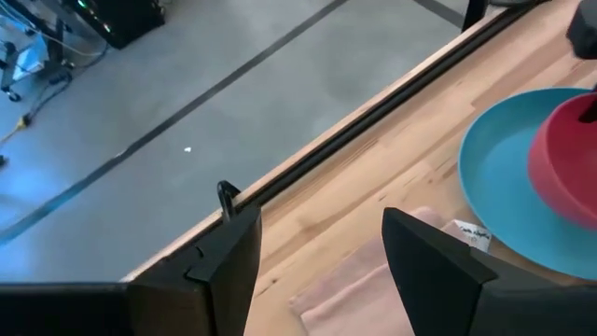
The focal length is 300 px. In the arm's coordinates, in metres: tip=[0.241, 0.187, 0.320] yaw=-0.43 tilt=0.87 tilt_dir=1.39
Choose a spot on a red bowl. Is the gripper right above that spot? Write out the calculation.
Red bowl: pixel (562, 155)
Spot straight below the gripper: (381, 300)
Gap right in the image ≈ 0.233 m
Gap up in the image ≈ 0.150 m
Image right, in the arm's axes = (cos(yaw), sin(yaw)) = (cos(-0.43), sin(-0.43)) = (0.909, -0.417)
Image up, in the arm's axes = (-sin(yaw), cos(yaw)) = (0.417, 0.909)
Move = gap right × image right + gap up × image up = 0.233 × (0.909, -0.417) + 0.150 × (0.417, 0.909) = (0.274, 0.039) m
New position = tip + move = (0.241, 0.187) + (0.274, 0.039) = (0.515, 0.226) m
Distance to move = √(0.274² + 0.039²) = 0.277 m
Lined up (within 0.02 m)? 0.277 ≥ 0.02, so no
